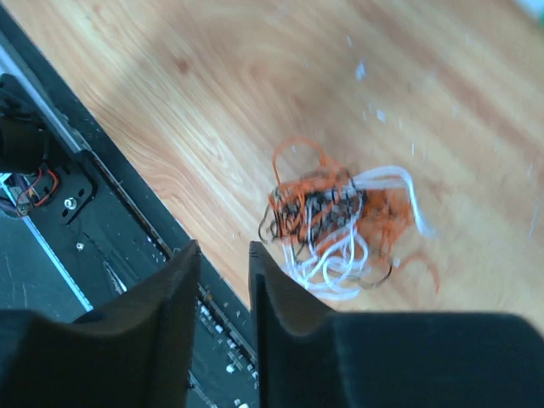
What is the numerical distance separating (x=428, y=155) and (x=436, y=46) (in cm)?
8.6

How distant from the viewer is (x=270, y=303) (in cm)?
8.4

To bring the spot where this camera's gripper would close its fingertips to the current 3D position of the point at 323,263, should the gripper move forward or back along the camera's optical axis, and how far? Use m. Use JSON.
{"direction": "forward", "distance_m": 0.141}

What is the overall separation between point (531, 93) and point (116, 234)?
1.319 ft

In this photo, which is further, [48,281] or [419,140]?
[48,281]

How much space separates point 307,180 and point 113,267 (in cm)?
24.0

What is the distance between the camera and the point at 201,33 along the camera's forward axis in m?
0.35

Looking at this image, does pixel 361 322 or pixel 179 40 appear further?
pixel 179 40

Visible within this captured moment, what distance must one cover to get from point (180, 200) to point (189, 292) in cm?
27.4

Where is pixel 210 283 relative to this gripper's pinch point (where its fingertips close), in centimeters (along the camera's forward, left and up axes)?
(23.2, 4.6, -6.5)

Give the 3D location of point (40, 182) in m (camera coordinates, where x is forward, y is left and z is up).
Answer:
(0.414, 0.278, 0.026)

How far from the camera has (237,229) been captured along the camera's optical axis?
1.178 feet

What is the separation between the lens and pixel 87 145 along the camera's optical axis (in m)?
0.41

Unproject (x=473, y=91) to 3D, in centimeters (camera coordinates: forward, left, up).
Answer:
(29.5, -15.6, 8.7)

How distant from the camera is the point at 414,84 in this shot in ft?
1.00

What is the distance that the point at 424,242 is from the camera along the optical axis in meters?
0.31

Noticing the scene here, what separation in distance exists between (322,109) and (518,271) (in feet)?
0.66

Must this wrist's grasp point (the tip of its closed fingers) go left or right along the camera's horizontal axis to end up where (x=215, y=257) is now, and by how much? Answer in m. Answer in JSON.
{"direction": "left", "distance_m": 0.039}

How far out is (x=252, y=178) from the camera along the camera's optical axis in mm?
350

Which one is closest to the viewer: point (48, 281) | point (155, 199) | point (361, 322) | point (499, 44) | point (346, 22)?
point (361, 322)

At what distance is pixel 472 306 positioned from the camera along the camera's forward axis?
1.010ft

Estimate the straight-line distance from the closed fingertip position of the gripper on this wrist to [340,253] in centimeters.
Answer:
15.5

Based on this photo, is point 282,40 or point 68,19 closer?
point 282,40

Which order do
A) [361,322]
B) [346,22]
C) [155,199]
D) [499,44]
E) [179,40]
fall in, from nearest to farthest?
[361,322]
[499,44]
[346,22]
[179,40]
[155,199]

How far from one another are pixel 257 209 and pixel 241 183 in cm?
3.0

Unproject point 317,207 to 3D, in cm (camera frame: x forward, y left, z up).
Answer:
(27.6, -3.3, -0.3)

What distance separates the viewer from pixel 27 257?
1.435 ft
